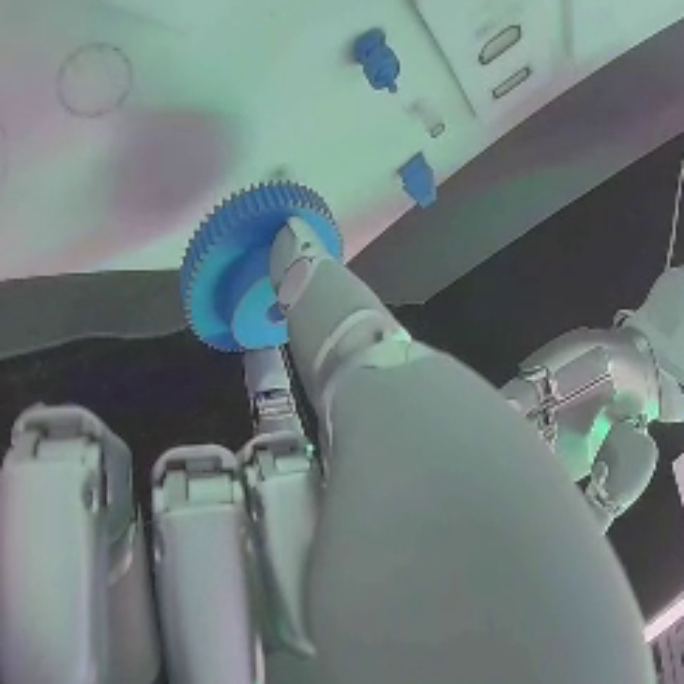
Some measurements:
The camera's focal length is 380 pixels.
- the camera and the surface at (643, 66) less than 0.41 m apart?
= yes
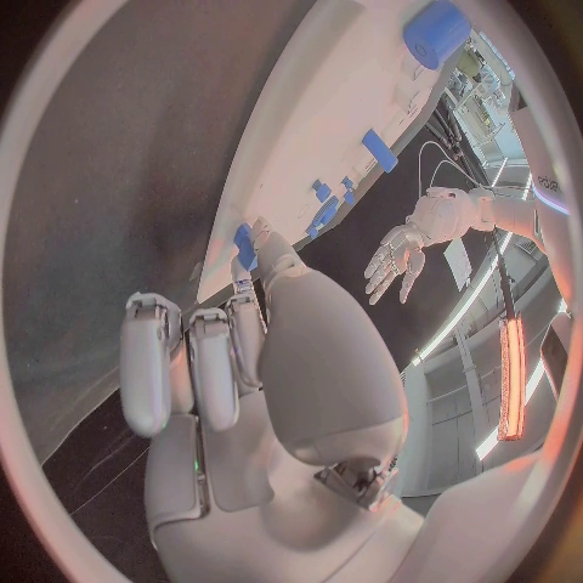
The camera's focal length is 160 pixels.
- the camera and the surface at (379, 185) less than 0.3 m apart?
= no
